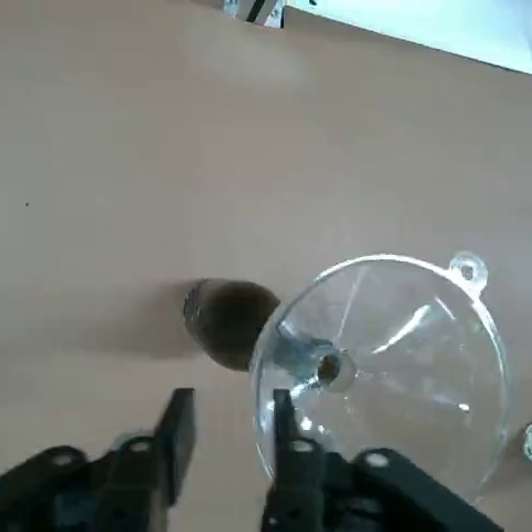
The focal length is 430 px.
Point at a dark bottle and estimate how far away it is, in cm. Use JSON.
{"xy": [227, 313], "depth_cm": 38.3}
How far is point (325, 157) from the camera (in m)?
0.571
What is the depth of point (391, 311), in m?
0.156
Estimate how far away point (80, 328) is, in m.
0.486
